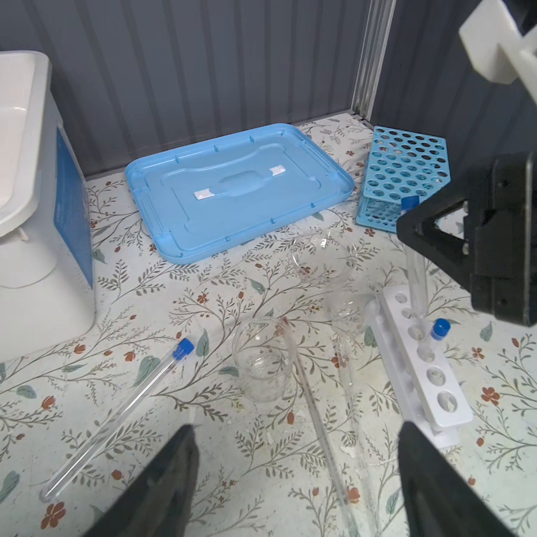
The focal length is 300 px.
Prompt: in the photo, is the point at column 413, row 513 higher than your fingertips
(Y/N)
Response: N.

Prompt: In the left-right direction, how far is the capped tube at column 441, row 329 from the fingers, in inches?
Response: Right by 5.2in.

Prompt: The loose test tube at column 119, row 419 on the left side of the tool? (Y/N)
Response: Y.

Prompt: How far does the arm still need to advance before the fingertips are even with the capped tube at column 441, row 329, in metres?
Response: Approx. 0.155m.

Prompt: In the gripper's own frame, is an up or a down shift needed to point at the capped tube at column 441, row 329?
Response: Down.

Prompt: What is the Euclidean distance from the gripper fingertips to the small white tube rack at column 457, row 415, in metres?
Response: Approx. 0.231m.

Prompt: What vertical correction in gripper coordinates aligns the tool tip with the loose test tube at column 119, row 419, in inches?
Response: Down by 6.2in.

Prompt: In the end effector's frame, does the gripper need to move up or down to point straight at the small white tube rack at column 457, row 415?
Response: Down.

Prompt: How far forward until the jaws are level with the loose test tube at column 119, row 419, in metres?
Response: Approx. 0.136m.

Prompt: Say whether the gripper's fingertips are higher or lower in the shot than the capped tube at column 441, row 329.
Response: Lower.

